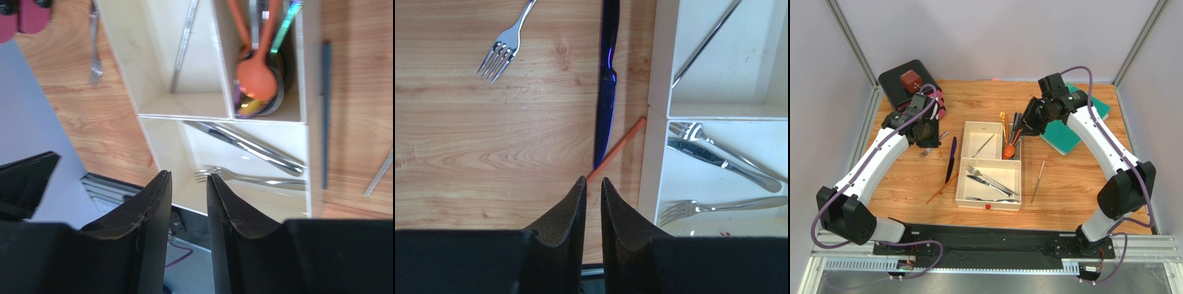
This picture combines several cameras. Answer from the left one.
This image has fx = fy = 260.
depth at point (61, 13):
45.0 centimeters
range to point (24, 59):
65.6 centimeters
more remote of point (254, 157) and point (194, 224):
point (194, 224)
point (364, 97) depth from viewpoint:
27.0 centimeters
point (228, 138) depth (from camera):
38.9 centimeters
point (198, 147) camera range:
44.1 centimeters
